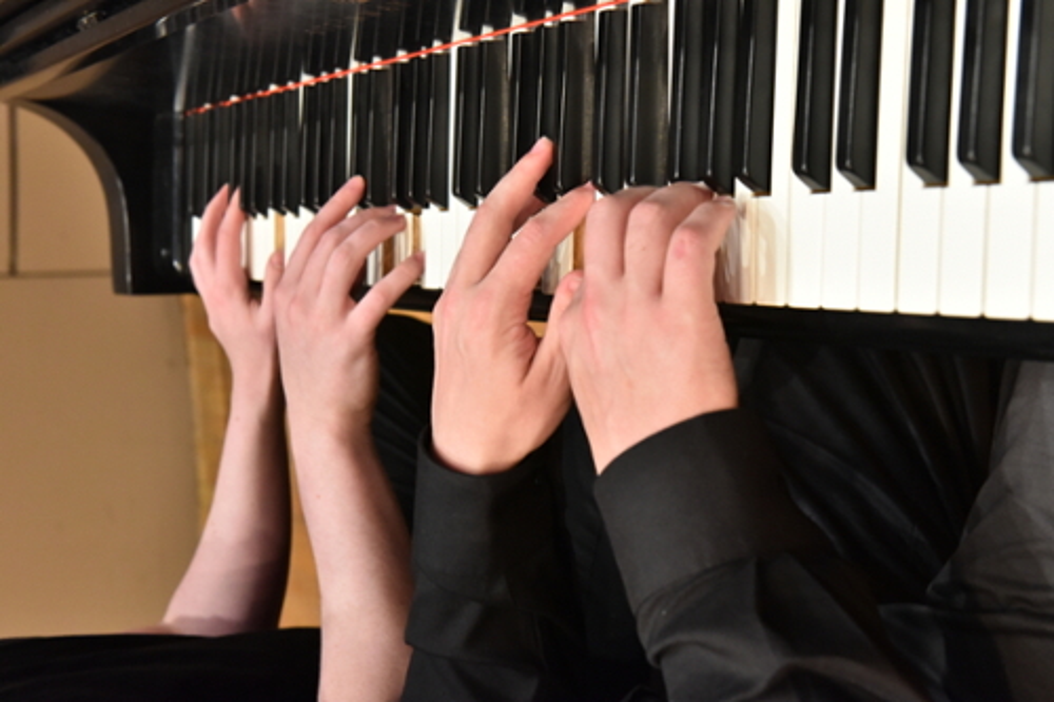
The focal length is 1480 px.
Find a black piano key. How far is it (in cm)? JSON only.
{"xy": [612, 100], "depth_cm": 76.8}
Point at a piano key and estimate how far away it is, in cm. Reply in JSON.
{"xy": [551, 104], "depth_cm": 79.3}
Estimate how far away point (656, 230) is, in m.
0.699
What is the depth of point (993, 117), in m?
0.639
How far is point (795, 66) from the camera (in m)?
0.699
